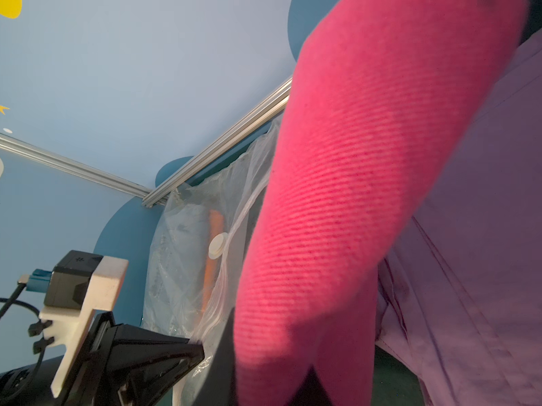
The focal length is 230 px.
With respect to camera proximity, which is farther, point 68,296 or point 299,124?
point 68,296

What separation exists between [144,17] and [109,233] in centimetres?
66.9

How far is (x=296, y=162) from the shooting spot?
2.64 inches

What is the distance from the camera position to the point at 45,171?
0.65 m

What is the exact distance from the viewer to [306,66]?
0.240 ft

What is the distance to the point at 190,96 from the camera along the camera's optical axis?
487mm

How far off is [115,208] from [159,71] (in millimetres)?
557

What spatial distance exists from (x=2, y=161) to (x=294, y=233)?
94.7cm

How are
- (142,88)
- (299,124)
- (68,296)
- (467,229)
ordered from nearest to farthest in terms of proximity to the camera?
(299,124) → (68,296) → (467,229) → (142,88)

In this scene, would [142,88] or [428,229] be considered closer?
[428,229]

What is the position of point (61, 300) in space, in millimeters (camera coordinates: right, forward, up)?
(-158, 158, -68)

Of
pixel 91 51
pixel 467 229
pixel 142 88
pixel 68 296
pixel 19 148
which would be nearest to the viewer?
pixel 68 296

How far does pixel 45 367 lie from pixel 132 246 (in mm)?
718

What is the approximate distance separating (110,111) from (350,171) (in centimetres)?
64.1

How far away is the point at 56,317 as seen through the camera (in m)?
0.16

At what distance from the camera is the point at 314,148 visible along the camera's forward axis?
2.53 inches

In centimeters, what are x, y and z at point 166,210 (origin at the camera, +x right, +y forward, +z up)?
(-31.4, 65.3, -2.1)

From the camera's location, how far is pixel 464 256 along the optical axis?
251mm

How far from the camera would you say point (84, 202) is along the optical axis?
716 mm

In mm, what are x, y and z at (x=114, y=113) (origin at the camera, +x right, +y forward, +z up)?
(-385, 517, 205)

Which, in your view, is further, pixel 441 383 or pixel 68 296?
pixel 441 383

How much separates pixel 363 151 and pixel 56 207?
924mm

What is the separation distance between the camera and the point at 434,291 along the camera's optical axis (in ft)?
0.85
